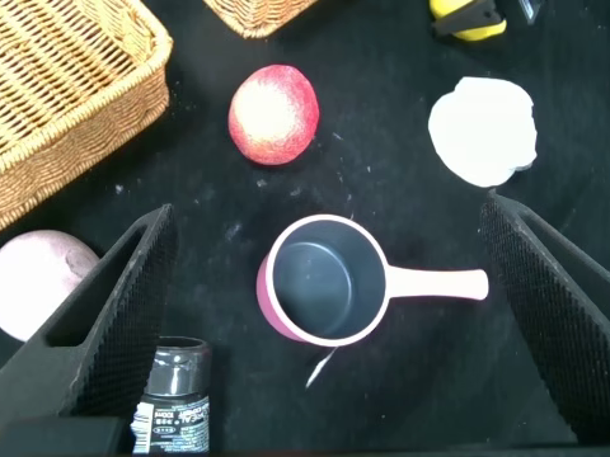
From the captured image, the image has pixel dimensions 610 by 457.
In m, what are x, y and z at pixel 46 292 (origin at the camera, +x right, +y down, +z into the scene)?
(-0.145, 0.036, 0.225)

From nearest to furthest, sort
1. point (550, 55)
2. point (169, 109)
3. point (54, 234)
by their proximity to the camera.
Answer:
point (54, 234), point (169, 109), point (550, 55)

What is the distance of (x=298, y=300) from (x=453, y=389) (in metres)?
0.147

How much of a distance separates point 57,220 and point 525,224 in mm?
291

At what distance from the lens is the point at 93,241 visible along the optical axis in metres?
0.285

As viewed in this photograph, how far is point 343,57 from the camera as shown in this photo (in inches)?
15.55

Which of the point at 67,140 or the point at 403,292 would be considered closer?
the point at 67,140

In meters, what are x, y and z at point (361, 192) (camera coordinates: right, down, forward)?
(0.049, -0.032, 0.360)

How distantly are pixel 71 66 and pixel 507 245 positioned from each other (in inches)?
13.07

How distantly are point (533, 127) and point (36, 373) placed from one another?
0.459 meters

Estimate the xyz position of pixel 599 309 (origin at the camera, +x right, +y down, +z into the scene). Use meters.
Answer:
(0.058, 0.016, 0.082)

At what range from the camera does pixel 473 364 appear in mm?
346

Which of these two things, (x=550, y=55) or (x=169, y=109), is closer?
(x=169, y=109)

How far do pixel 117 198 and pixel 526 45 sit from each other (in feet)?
1.559

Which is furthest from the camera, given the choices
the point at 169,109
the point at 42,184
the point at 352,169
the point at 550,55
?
the point at 550,55

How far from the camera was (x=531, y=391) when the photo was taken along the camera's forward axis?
35.5 centimetres

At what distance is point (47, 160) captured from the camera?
25.2 centimetres

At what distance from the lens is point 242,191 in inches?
12.94

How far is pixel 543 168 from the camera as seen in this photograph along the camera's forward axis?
17.05 inches

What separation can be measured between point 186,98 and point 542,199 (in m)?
0.358

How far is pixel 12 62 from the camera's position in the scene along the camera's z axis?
0.294 meters

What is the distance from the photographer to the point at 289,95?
290 mm
